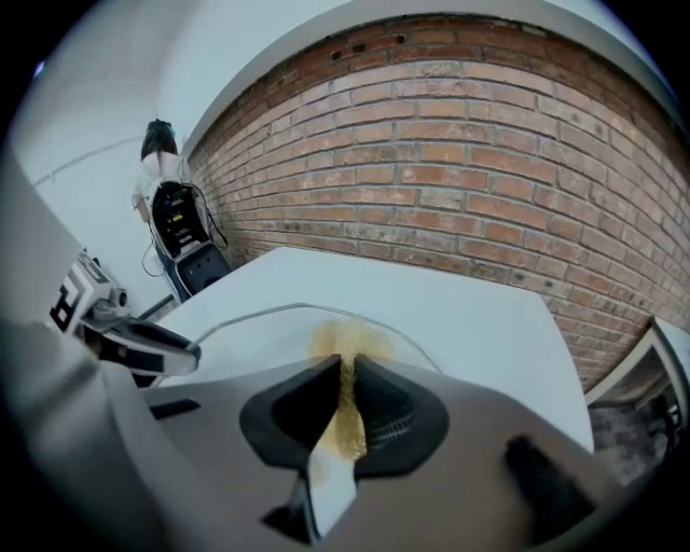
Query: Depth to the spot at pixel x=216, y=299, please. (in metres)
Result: 0.345
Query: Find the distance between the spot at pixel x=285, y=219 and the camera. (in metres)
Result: 0.700
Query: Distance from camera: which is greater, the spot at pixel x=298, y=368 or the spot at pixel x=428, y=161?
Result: spot at pixel x=428, y=161
